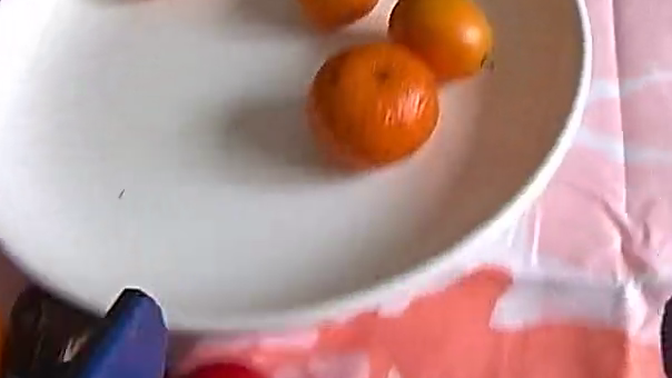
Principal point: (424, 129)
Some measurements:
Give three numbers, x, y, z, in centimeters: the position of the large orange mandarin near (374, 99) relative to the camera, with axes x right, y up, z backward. -1.4, 0.4, -22.3
